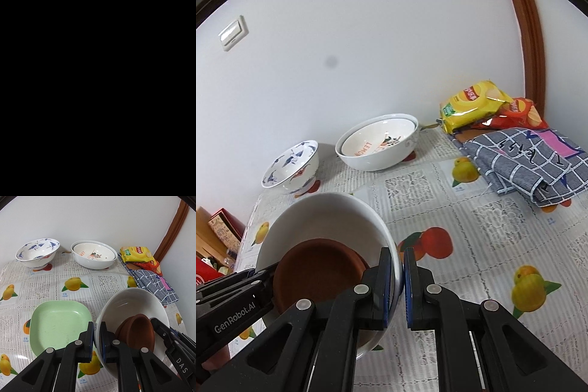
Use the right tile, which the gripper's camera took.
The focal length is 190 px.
> Which of these two is further from the camera: the folded checked cloth at 535,163, the brown bowls at 316,268? Use a full sentence.
From the camera's viewpoint, the farther of the folded checked cloth at 535,163 and the brown bowls at 316,268 is the folded checked cloth.
> How much is the distance from the fruit-print cover at 484,241 to the folded checked cloth at 535,163? Use a full sentence.
Measured in 3D, the distance from the fruit-print cover at 484,241 to the folded checked cloth at 535,163 is 18.8 cm.
> Is it more than 10 cm from the camera to the fruit-print cover at 484,241?
Yes
